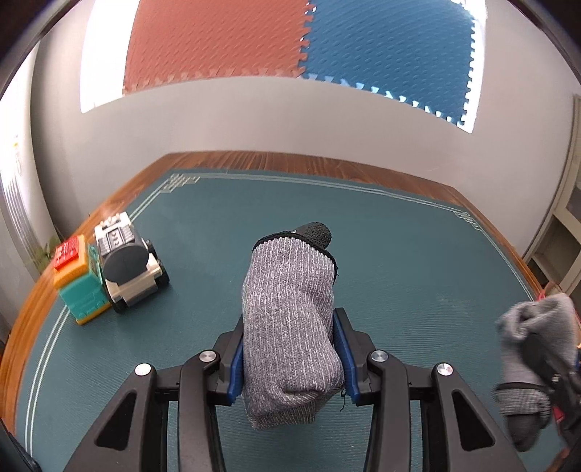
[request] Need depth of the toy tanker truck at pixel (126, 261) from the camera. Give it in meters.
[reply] around 0.144 m
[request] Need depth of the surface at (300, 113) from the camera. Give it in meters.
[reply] around 0.525 m
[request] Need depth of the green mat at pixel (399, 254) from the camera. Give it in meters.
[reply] around 0.281 m
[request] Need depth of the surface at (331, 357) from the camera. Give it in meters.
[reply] around 0.078 m
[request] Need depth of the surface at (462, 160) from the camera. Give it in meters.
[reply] around 0.572 m
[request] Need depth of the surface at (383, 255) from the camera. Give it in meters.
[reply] around 0.275 m
